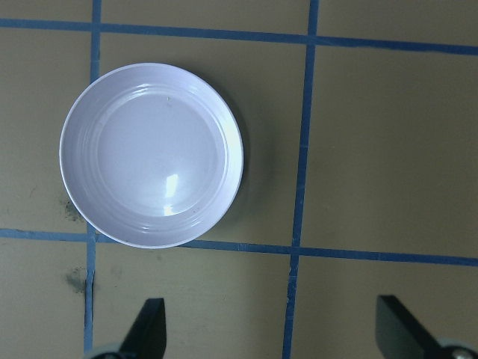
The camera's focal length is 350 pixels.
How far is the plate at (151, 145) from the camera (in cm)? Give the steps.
True span ~ 20.0 cm
Edges: (151, 63), (151, 247)
Apparent span = 247 - 63 = 184 px
Distance from the camera = focal length * true span / apparent span = 350 * 20.0 / 184 = 38.0 cm
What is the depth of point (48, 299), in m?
0.42
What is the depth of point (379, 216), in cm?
40.3
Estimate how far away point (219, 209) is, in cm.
38.7
